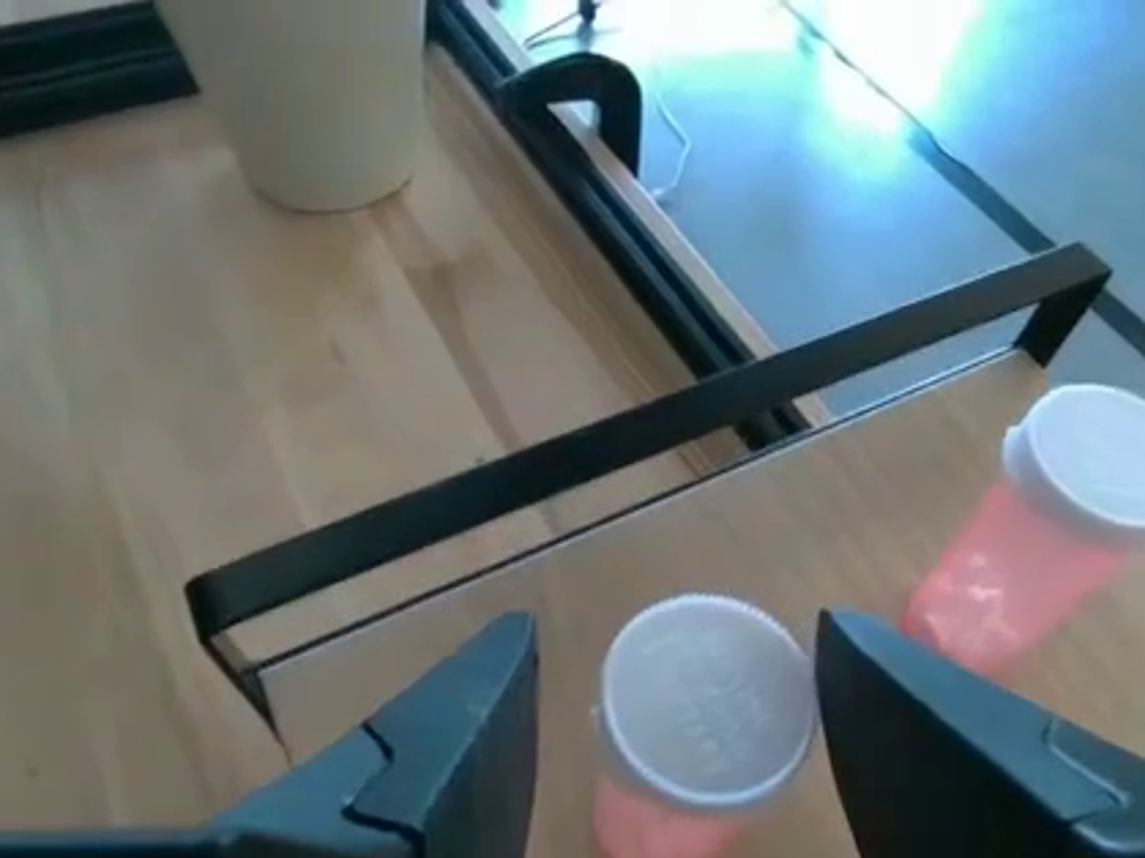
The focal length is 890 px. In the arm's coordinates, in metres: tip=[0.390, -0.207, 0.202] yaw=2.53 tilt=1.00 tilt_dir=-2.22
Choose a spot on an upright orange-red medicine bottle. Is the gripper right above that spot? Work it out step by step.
Upright orange-red medicine bottle: at (695, 733)
Where the gripper would land: (694, 643)
Error right in the picture ~ -0.001 m
Error up in the picture ~ -0.011 m
Picture right, in the arm's axes = (cos(yaw), sin(yaw)) = (cos(2.53), sin(2.53)) = (-0.819, 0.574)
Picture up, in the arm's axes = (-sin(yaw), cos(yaw)) = (-0.574, -0.819)
Move = error right * picture right + error up * picture up = -0.001 * (-0.819, 0.574) + (-0.011) * (-0.574, -0.819) = (0.007, 0.008) m
Goal = tip + move = (0.390, -0.207) + (0.007, 0.008) = (0.397, -0.199) m
Distance to move = sqrt(0.007**2 + 0.008**2) = 0.011 m
Lined up (within 0.02 m)? 0.011 < 0.02, so yes
